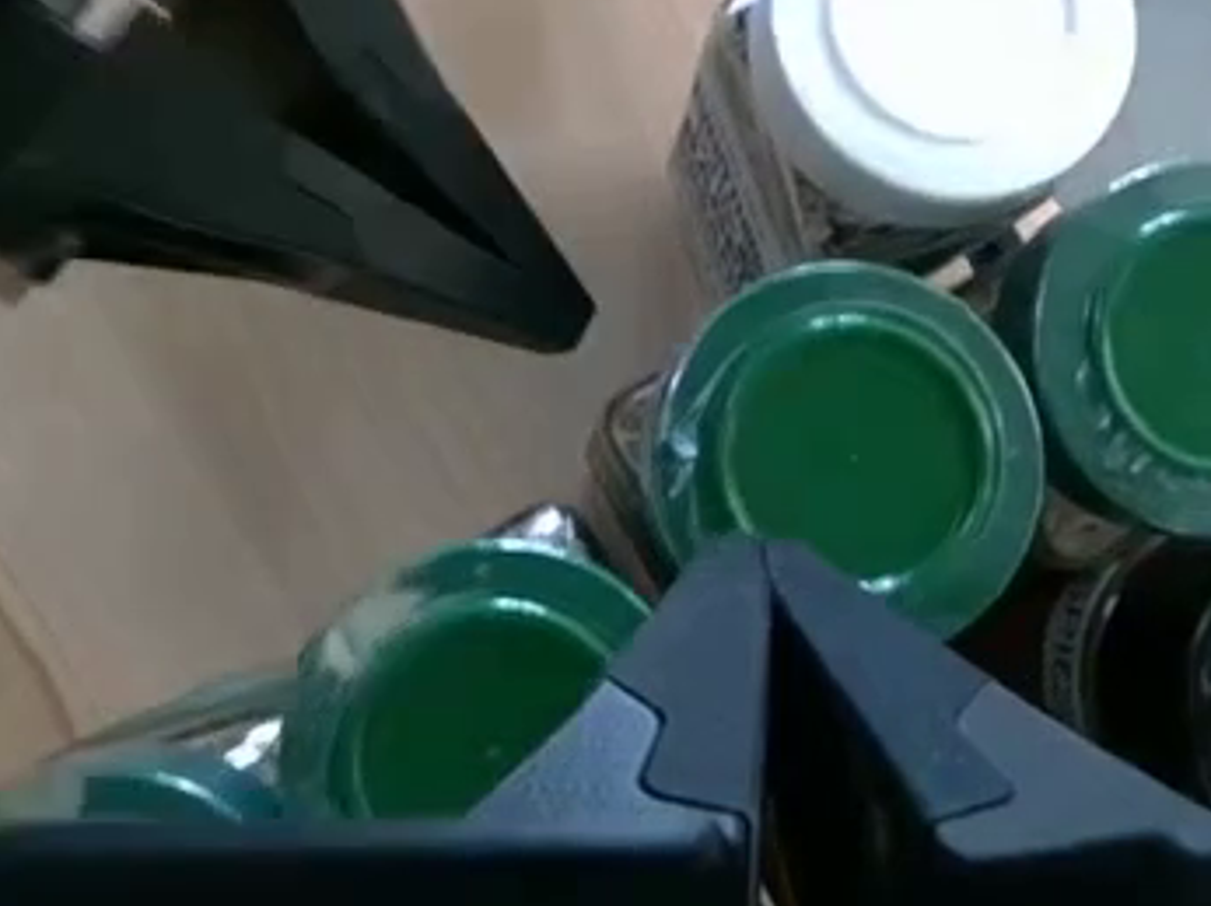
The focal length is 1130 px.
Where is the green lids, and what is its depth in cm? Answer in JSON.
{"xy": [848, 439], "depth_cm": 12.4}
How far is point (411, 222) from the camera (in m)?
0.146
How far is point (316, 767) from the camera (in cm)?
11.6
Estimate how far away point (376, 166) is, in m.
0.151
